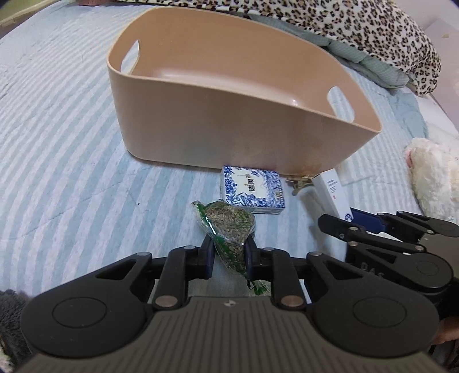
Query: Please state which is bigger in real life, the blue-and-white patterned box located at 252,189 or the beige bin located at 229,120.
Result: The beige bin
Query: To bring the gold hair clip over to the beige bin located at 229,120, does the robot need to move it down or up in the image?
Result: Up
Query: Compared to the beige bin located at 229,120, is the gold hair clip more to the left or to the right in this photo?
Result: Right
